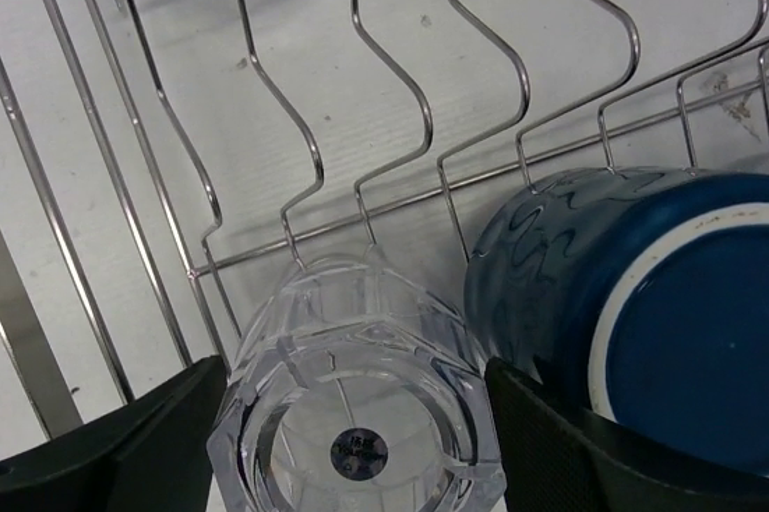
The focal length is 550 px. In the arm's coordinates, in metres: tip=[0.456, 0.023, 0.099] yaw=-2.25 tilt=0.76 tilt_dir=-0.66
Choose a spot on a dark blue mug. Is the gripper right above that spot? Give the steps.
Dark blue mug: pixel (632, 288)
Where the gripper would land: (352, 355)
Gap right in the picture ≈ 0.061 m
Gap up in the picture ≈ 0.021 m
Picture right, in the arm's axes = (cos(yaw), sin(yaw)) = (cos(-2.25), sin(-2.25)) = (-0.628, -0.778)
Picture up, in the arm's axes = (-sin(yaw), cos(yaw)) = (0.778, -0.628)
Move = gap right × picture right + gap up × picture up = 0.061 × (-0.628, -0.778) + 0.021 × (0.778, -0.628) = (-0.022, -0.061) m
Goal = tip + move = (0.456, 0.023) + (-0.022, -0.061) = (0.434, -0.038) m
Length of the move = √((-0.022)² + (-0.061)²) = 0.065 m
Lined up (within 0.02 m)? 0.065 ≥ 0.02, so no
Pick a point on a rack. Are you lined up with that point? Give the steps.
Rack: pixel (152, 106)
Where the gripper would land: (352, 355)
Gap right in the picture ≈ -0.083 m
Gap up in the picture ≈ 0.083 m
Picture right, in the arm's axes = (cos(yaw), sin(yaw)) = (cos(-2.25), sin(-2.25)) = (-0.628, -0.778)
Picture up, in the arm's axes = (-sin(yaw), cos(yaw)) = (0.778, -0.628)
Move = gap right × picture right + gap up × picture up = -0.083 × (-0.628, -0.778) + 0.083 × (0.778, -0.628) = (0.117, 0.012) m
Goal = tip + move = (0.456, 0.023) + (0.117, 0.012) = (0.573, 0.035) m
Length of the move = √(0.117² + 0.012²) = 0.118 m
Lined up (within 0.02 m)? 0.118 ≥ 0.02, so no
